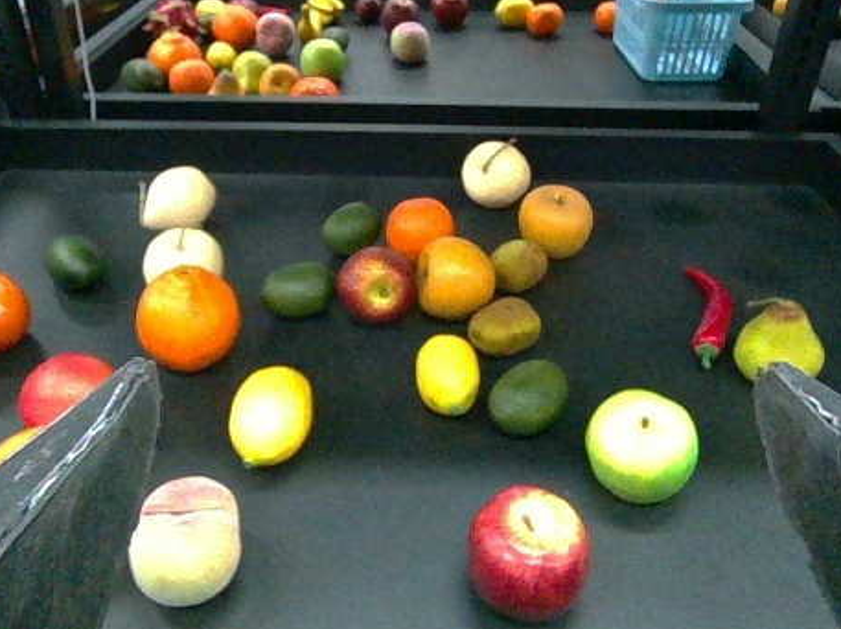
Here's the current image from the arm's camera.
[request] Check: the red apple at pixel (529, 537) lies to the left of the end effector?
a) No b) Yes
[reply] a
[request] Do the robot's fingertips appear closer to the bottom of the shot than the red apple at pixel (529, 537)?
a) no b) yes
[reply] a
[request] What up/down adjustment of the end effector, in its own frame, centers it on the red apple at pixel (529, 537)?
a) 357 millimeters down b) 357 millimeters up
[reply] a
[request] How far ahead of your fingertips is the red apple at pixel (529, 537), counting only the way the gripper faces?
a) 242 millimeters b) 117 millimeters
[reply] a
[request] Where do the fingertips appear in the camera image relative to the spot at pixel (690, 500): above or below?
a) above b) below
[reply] a
